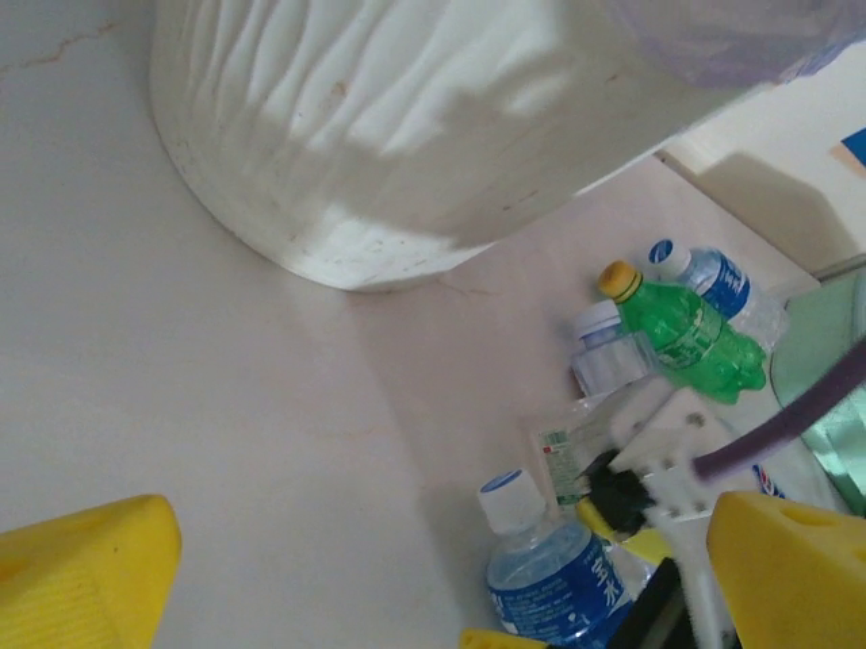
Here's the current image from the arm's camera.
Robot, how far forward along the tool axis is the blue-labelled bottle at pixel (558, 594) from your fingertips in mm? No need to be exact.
98
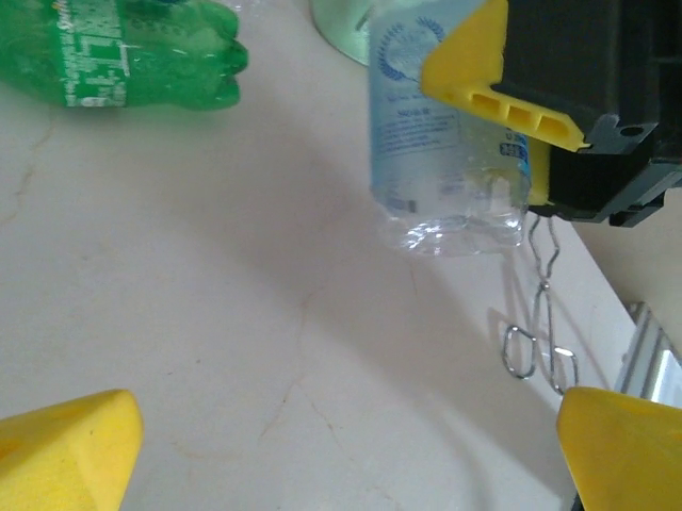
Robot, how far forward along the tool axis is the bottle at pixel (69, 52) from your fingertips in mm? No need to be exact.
146
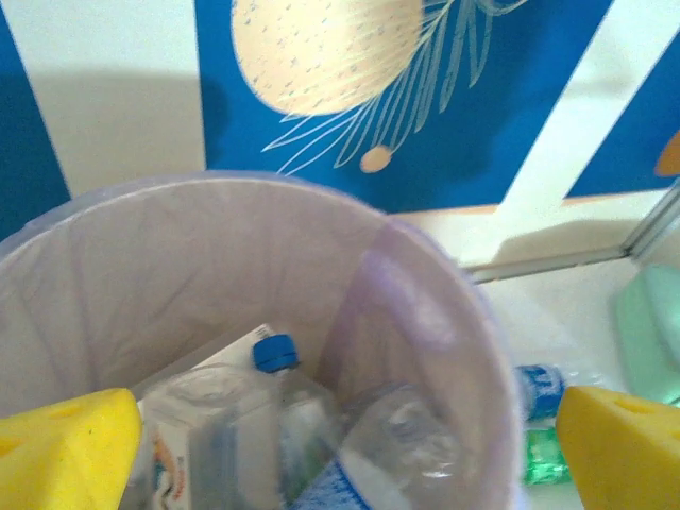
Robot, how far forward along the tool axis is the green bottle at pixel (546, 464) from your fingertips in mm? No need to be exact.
224
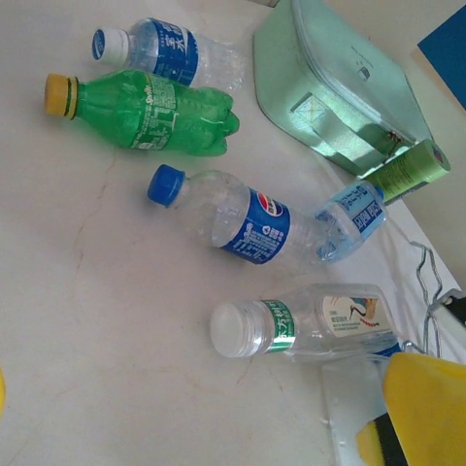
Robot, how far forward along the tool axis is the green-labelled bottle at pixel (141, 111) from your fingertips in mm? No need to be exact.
232
